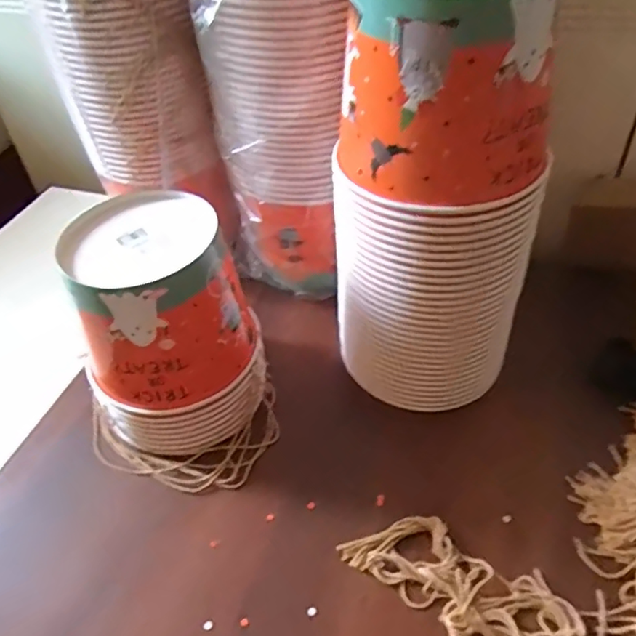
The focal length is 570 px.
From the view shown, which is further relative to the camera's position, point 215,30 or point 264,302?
point 264,302

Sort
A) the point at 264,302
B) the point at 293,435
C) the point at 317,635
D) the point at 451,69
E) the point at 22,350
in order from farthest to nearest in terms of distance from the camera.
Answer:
the point at 22,350, the point at 264,302, the point at 293,435, the point at 317,635, the point at 451,69

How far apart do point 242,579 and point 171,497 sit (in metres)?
0.099

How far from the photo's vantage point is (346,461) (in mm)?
521

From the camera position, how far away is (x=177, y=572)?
46.0 centimetres

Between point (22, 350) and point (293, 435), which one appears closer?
point (293, 435)

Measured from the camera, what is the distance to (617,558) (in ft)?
1.471

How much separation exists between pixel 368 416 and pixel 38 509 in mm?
308

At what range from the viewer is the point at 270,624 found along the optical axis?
43.3cm

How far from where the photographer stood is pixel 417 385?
0.549 metres

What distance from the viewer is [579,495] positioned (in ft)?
1.597

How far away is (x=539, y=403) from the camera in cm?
59.1

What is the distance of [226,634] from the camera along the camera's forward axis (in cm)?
42.9

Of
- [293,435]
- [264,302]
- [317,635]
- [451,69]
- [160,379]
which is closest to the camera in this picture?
[451,69]

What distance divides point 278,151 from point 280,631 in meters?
0.403

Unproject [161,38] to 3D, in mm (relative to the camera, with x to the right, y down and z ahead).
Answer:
(-146, -261, 525)

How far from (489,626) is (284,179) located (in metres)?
0.414

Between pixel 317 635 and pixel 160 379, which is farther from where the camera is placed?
pixel 160 379

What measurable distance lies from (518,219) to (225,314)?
0.822 ft

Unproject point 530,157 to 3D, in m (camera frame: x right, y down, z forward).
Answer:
(0.144, -0.109, 0.392)

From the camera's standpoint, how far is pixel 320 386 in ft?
1.898

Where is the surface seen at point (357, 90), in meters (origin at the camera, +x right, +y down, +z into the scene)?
(0.027, -0.155, 0.389)

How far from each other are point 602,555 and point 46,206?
0.816m
